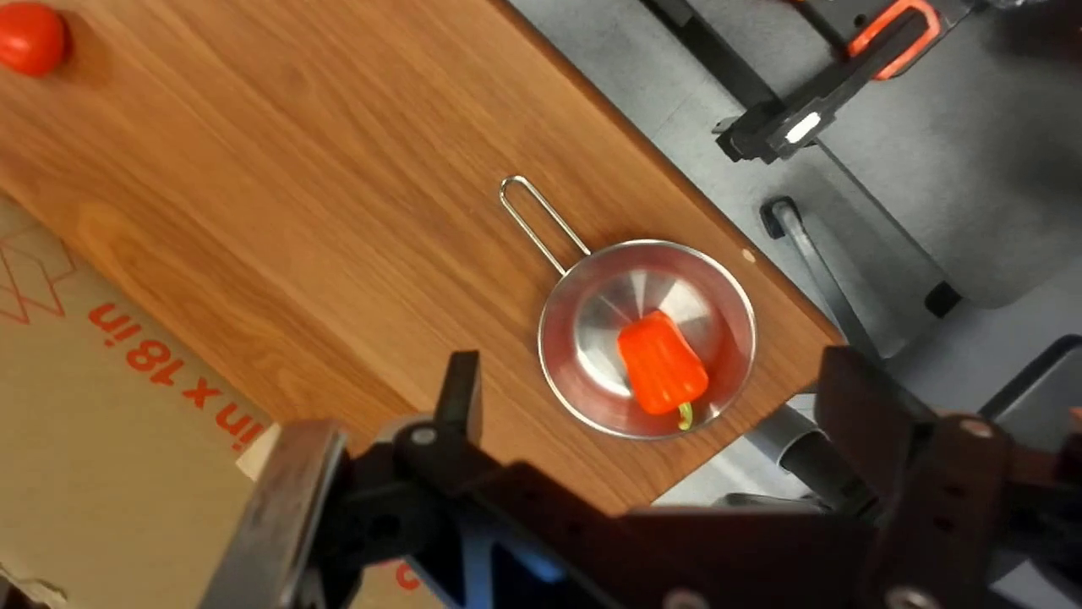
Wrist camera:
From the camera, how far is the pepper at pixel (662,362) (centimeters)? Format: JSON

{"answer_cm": 38.7}

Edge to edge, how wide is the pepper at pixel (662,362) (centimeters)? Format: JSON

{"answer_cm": 4.8}

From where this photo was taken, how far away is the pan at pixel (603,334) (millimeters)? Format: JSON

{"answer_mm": 423}

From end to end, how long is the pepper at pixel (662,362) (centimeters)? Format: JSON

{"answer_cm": 7.4}

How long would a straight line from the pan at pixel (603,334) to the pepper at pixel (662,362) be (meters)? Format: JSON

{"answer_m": 0.052}

